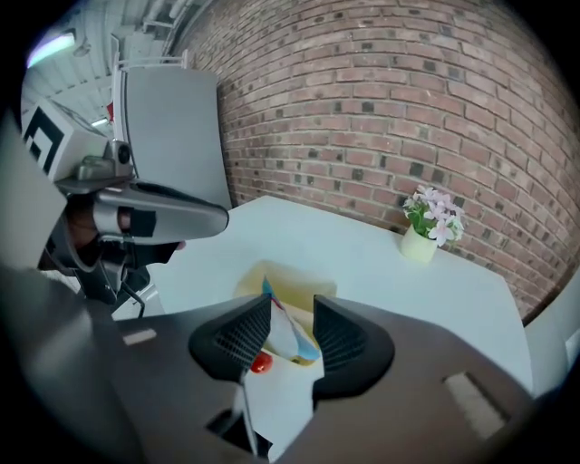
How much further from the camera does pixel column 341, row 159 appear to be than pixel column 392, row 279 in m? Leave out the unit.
0.175
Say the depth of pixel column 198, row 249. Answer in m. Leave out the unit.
0.363
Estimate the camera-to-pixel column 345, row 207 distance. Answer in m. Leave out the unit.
0.524
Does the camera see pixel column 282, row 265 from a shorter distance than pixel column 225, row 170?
Yes.
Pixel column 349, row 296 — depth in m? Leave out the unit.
0.248
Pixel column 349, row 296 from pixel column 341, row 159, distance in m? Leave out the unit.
0.441
